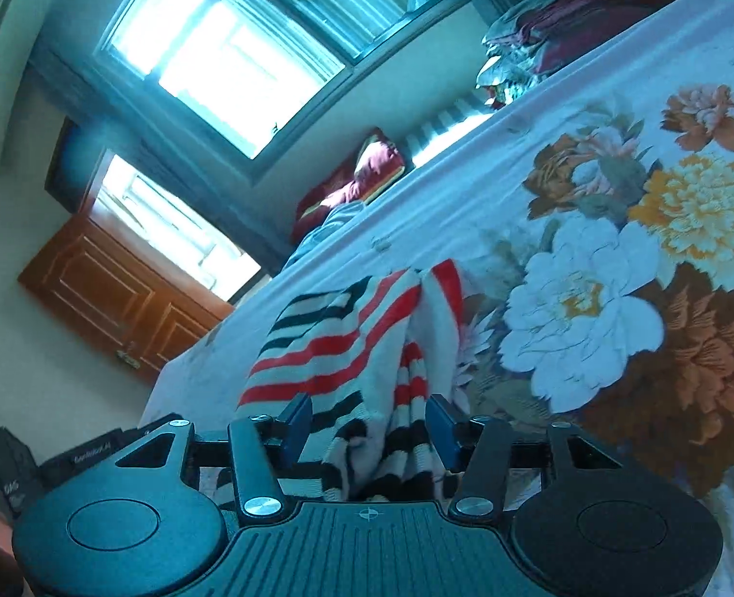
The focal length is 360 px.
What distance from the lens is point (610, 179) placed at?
244mm

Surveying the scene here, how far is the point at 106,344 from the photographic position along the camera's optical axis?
2017mm

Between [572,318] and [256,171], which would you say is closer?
[572,318]

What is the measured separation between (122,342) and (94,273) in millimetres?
577

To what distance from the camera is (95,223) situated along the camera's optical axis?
222.7 centimetres

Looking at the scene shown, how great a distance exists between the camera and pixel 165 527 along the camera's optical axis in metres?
0.044

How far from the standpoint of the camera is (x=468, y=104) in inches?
56.56

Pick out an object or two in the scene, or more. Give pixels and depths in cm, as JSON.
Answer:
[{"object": "wooden door", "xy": [112, 299], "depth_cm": 215.2}]

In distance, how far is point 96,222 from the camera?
7.400 feet

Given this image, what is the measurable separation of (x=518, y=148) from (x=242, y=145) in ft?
6.668

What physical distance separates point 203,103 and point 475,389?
230.1cm

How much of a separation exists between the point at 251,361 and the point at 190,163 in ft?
5.875

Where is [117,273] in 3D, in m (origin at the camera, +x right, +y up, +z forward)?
(-1.876, 0.209, 2.247)

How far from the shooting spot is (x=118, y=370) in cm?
206.8

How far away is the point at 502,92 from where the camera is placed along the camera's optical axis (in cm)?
107.7

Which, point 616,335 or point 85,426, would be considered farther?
point 85,426

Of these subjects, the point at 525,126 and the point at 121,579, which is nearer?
the point at 121,579

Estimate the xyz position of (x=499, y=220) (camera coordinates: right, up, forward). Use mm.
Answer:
(128, 77, 329)
